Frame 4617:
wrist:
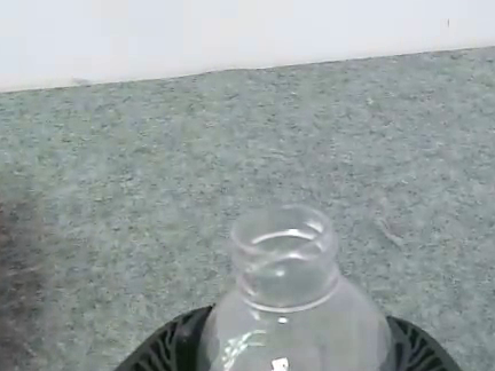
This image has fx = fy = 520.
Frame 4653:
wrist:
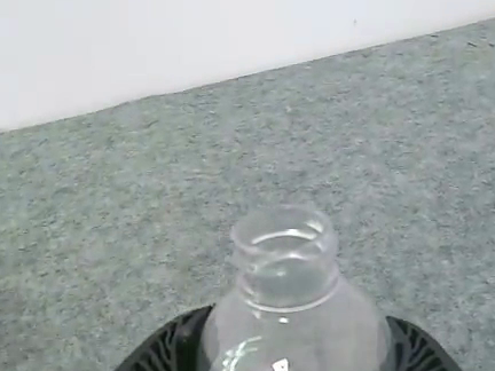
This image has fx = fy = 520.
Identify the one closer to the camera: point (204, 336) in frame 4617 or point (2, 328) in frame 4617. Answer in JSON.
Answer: {"value": "point (204, 336) in frame 4617"}
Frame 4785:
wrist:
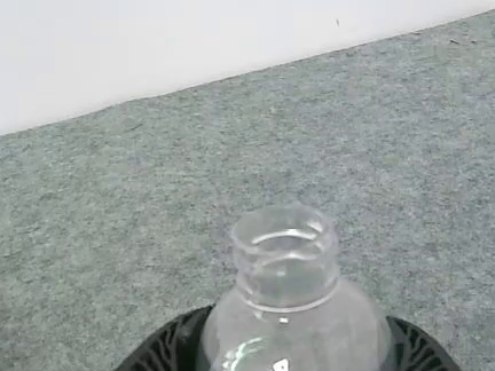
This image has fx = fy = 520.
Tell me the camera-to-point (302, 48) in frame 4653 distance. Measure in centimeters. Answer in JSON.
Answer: {"value_cm": 44.4}
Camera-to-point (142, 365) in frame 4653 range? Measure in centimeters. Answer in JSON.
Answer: {"value_cm": 10.4}
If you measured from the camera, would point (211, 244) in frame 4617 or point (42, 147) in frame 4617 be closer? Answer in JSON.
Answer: {"value": "point (211, 244) in frame 4617"}
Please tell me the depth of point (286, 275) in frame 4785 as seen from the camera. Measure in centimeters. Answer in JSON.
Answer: {"value_cm": 10.5}
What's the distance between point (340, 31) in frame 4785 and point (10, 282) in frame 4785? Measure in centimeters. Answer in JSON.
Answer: {"value_cm": 32.1}
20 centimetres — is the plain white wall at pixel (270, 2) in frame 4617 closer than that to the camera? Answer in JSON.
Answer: {"value": false}
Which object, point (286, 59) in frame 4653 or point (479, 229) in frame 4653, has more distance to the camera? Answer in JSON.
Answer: {"value": "point (286, 59) in frame 4653"}
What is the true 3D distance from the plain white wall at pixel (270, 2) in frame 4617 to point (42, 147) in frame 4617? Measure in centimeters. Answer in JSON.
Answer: {"value_cm": 19.4}
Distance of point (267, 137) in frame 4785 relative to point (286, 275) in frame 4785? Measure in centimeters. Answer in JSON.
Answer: {"value_cm": 27.7}
